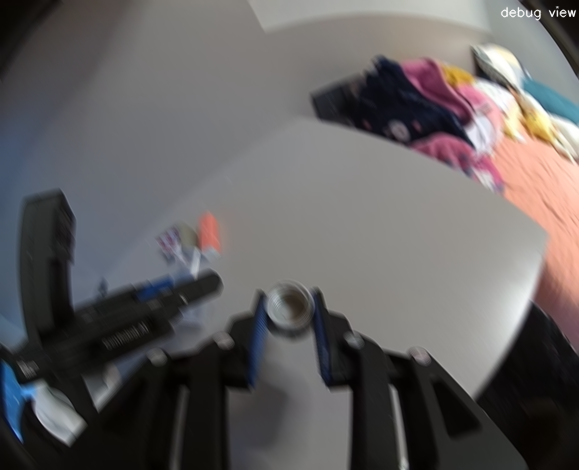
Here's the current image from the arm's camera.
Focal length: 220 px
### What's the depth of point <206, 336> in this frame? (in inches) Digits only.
8.1

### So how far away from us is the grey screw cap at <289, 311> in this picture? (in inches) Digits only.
4.9

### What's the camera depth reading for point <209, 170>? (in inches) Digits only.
15.7

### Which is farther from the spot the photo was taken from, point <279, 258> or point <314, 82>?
point <314, 82>

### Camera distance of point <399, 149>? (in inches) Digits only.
10.4

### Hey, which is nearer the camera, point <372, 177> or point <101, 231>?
point <372, 177>

